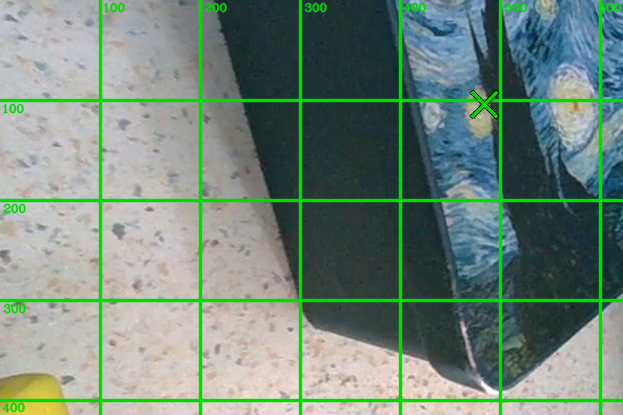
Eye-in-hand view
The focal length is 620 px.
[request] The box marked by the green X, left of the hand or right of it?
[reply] The answer is right.
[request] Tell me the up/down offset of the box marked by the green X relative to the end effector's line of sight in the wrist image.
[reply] Go 2.3 cm up.
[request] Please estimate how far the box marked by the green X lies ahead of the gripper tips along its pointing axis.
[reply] 7.2 cm forward.
